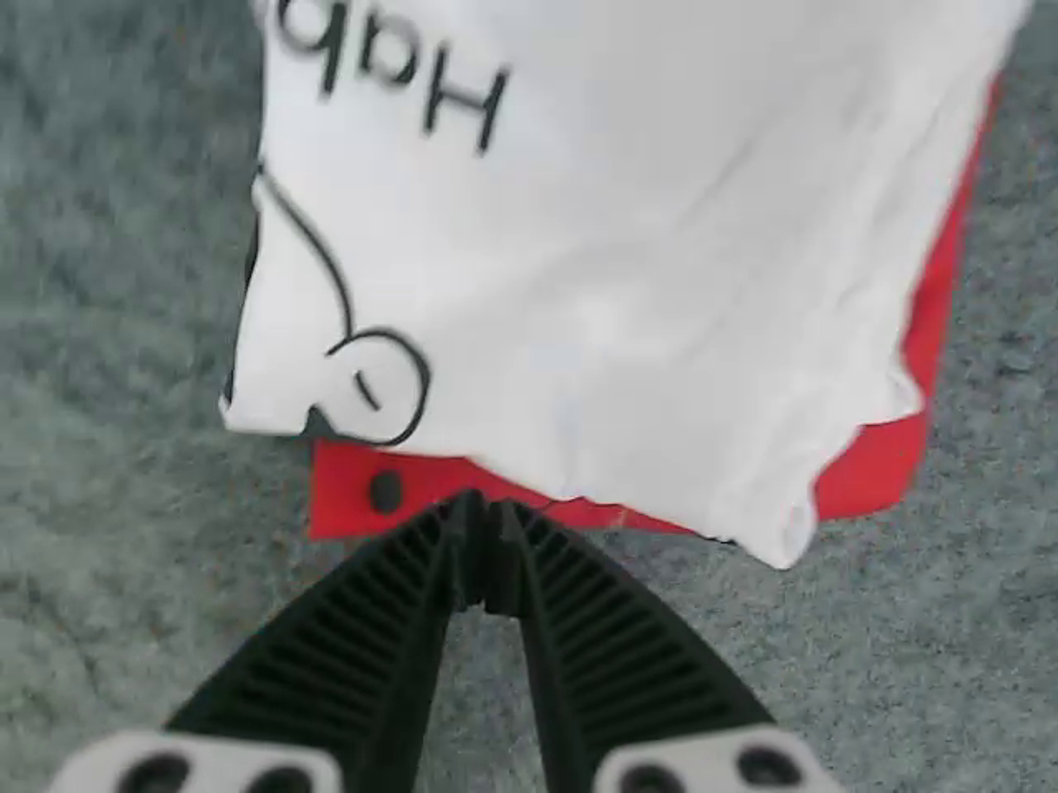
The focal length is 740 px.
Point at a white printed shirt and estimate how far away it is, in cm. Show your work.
Position in the image: (629, 248)
Edges: (254, 240), (950, 288)
Span in the image = √((950 - 254)² + (288 - 240)²) = 698 px
Physical span ≈ 17.0 cm
Depth = focal length · physical span / span in the image = 740 · 17.0 / 698 = 18.0 cm
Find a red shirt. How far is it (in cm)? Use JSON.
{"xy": [860, 471], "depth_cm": 19.7}
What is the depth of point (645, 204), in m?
0.17
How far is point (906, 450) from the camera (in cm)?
19.9
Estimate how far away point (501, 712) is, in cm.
25.3
